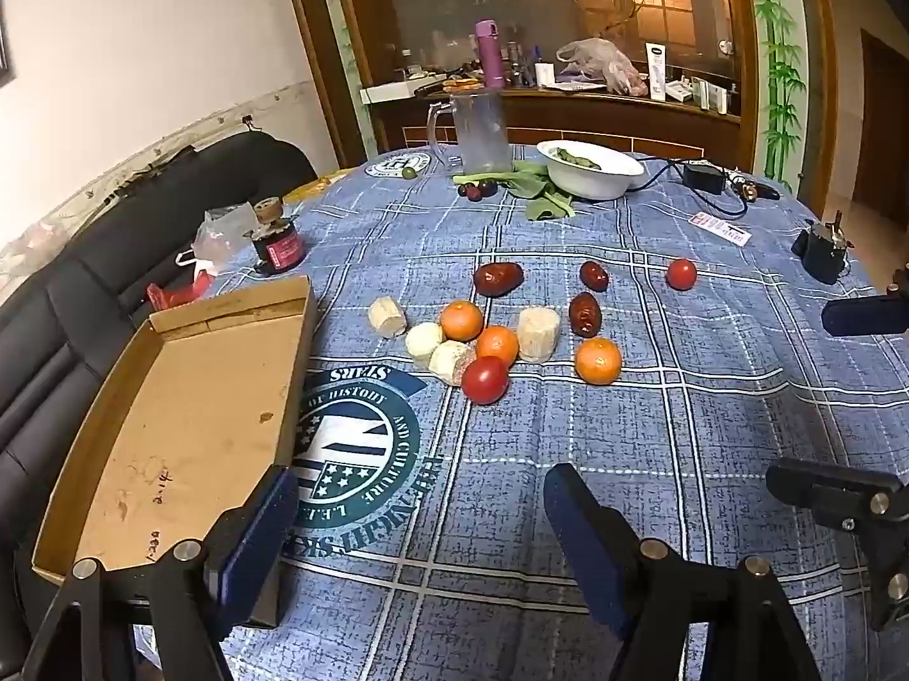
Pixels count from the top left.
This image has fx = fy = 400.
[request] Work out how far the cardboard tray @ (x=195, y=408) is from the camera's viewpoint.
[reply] 0.294 metres
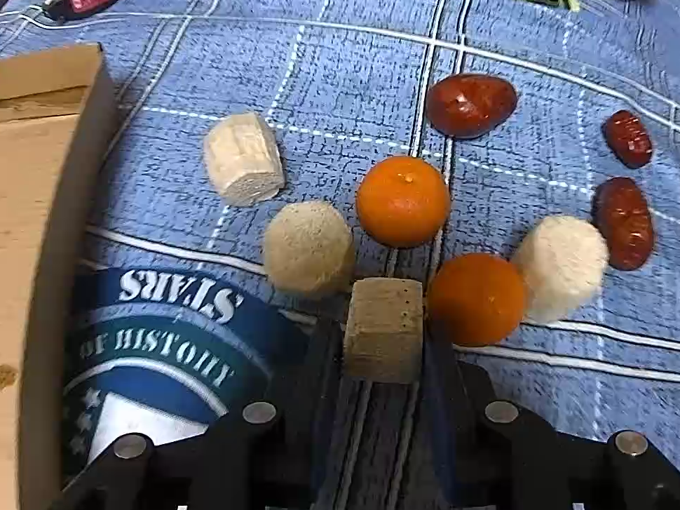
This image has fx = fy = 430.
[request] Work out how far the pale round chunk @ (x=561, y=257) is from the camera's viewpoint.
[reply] 0.134 metres
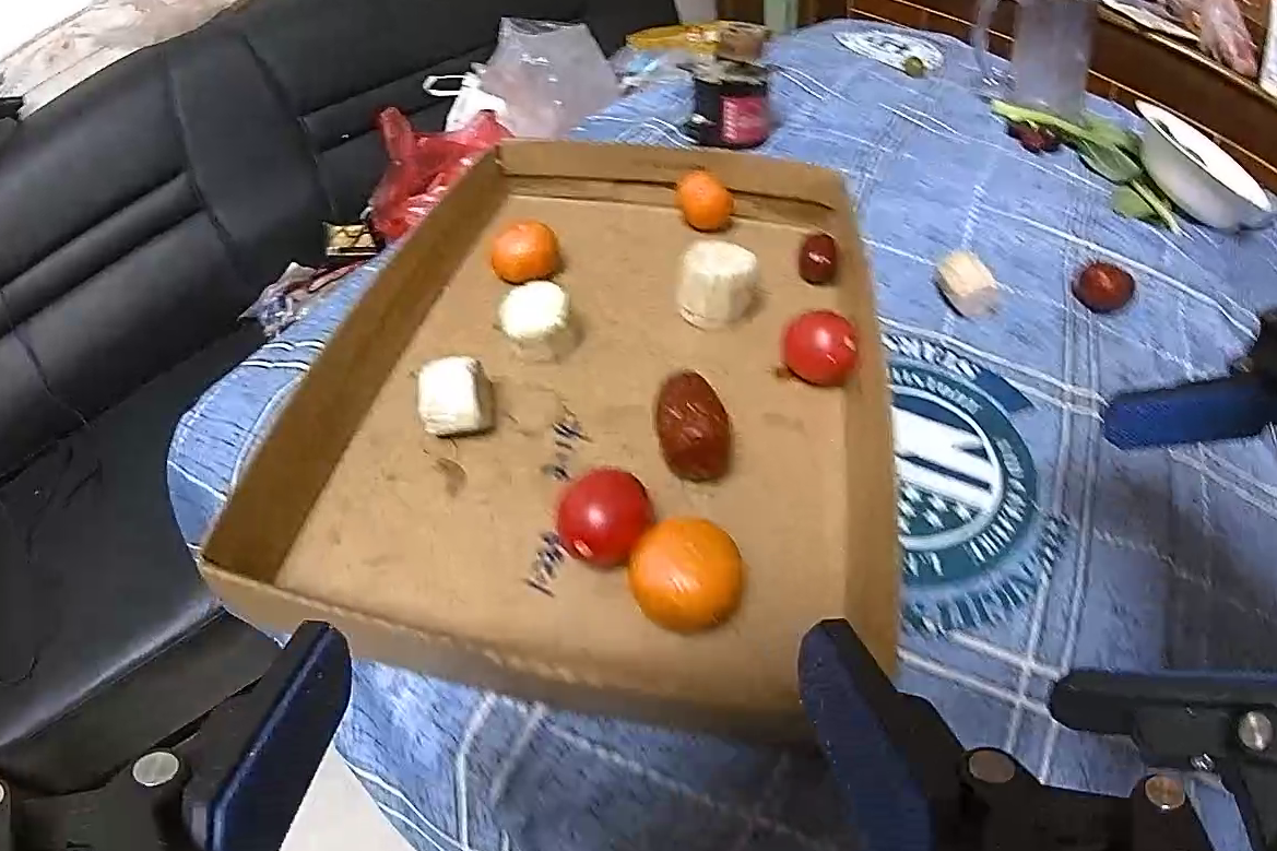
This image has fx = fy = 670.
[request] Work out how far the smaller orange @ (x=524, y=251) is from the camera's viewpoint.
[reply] 0.308 metres
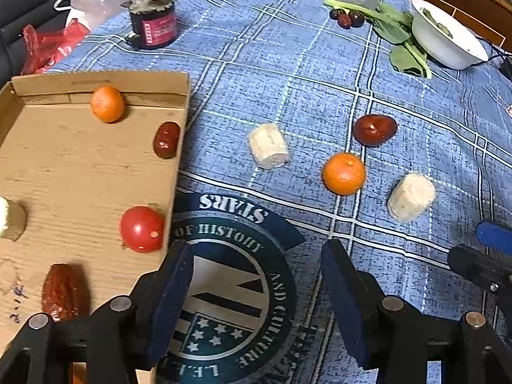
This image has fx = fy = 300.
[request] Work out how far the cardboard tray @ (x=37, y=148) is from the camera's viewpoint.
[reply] 0.216 metres
